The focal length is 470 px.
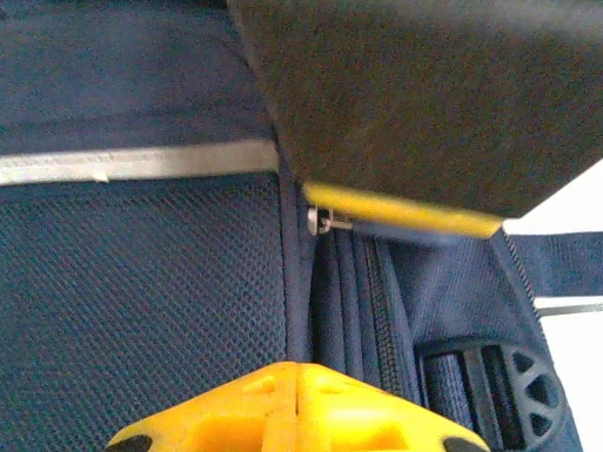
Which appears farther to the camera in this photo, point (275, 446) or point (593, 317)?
point (593, 317)

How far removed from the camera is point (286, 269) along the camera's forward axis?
131 millimetres

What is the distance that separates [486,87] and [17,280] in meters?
0.146

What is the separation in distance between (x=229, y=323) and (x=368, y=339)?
0.038 m

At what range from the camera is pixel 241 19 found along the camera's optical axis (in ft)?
0.198

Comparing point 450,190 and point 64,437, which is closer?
point 450,190

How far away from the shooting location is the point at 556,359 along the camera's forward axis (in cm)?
16.4

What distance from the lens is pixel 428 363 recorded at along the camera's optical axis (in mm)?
132

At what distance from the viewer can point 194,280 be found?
134 millimetres

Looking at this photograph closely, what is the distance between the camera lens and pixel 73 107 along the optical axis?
0.160m

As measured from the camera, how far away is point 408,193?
79 millimetres

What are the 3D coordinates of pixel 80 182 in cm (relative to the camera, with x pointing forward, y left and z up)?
(15.1, 7.3, 1.4)

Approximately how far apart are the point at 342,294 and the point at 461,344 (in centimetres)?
3.6

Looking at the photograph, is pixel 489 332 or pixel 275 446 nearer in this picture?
pixel 275 446

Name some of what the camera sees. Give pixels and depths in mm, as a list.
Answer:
- black buckle (500, 388): 125 mm

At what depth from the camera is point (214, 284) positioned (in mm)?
132

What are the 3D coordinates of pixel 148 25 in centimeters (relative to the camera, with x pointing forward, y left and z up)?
(16.9, 5.7, 7.5)
